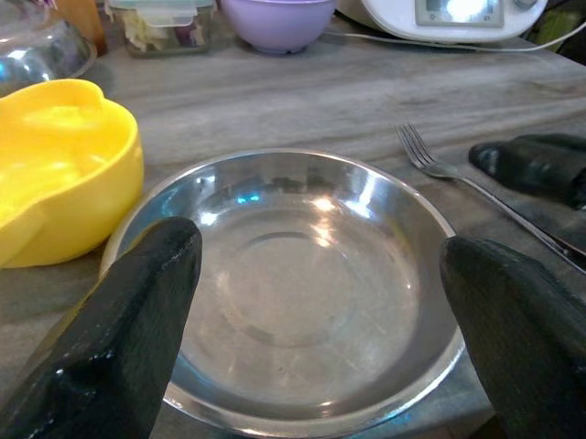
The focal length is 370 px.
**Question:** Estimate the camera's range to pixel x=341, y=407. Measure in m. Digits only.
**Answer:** 0.145

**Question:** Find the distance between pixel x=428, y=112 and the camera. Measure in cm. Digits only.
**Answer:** 35.6

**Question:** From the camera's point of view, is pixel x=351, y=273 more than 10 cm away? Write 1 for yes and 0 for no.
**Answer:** 1

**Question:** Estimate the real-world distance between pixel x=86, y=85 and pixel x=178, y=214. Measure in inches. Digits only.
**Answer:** 4.1

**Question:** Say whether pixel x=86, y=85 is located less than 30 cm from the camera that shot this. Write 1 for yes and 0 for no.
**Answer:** 1

